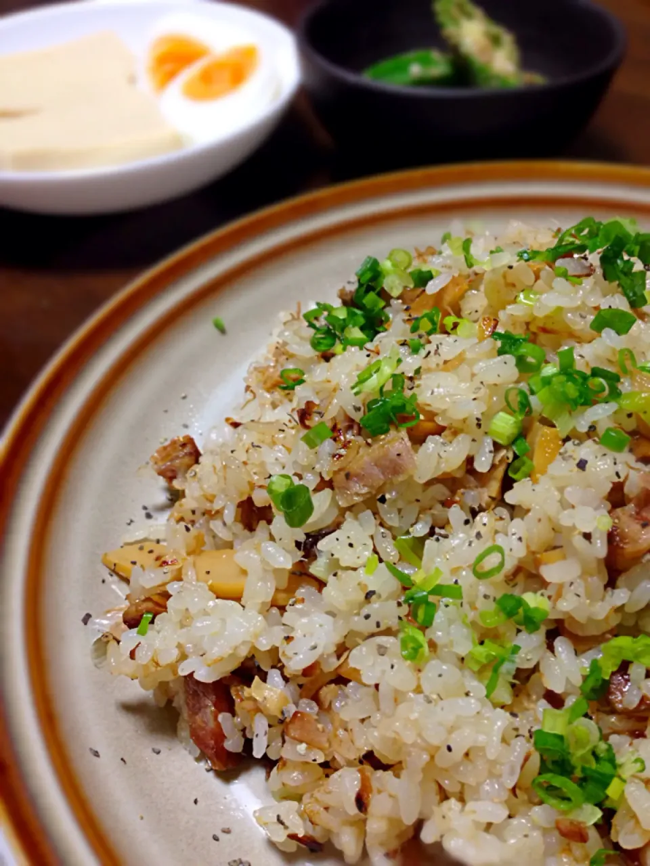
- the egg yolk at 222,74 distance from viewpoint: 434 mm
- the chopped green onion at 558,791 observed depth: 240 mm
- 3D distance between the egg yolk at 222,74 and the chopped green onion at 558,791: 309 mm
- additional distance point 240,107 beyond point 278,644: 169 mm
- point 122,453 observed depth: 288 mm
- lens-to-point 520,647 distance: 246 mm
